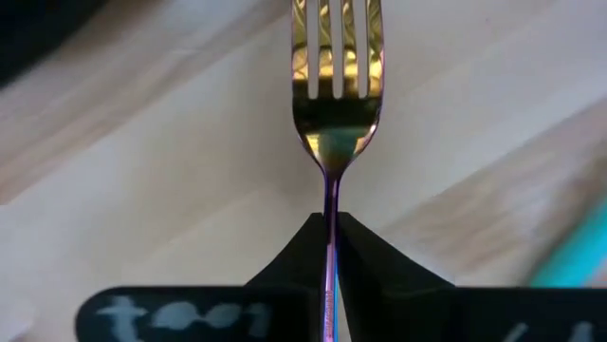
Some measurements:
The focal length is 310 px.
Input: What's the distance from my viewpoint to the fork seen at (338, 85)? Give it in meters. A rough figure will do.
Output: The fork seen at (338, 85) lies at roughly 0.10 m from the camera.
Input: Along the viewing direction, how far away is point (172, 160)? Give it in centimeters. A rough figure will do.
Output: Looking through the camera, point (172, 160) is about 12 cm away.
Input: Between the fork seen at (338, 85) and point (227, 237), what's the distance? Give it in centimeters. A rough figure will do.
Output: The actual distance between the fork seen at (338, 85) and point (227, 237) is close to 8 cm.
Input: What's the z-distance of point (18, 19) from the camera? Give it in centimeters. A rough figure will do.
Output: Seen from the camera, point (18, 19) lies at a depth of 9 cm.
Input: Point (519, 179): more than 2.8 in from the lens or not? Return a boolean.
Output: true
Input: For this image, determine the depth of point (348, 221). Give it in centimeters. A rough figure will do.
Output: Point (348, 221) lies at roughly 10 cm from the camera.
